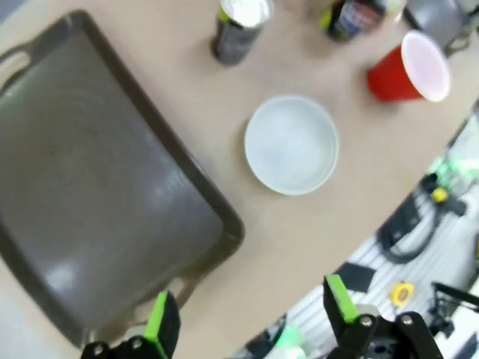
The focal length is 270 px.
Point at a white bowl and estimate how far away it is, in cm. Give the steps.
Position in the image: (292, 142)
Opposite edges: (291, 95), (291, 194)
Apparent size = 194 - 95 = 99 px
Physical size ~ 12.6 cm
Depth = focal length * physical size / apparent size = 270 * 12.6 / 99 = 34.4 cm
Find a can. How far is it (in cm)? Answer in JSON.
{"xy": [242, 19], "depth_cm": 21.7}
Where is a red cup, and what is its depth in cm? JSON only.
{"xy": [413, 72], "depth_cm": 26.9}
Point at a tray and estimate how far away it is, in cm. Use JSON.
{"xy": [112, 213], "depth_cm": 29.9}
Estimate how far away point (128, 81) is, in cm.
28.8
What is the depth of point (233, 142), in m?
0.33
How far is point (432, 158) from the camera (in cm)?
40.0
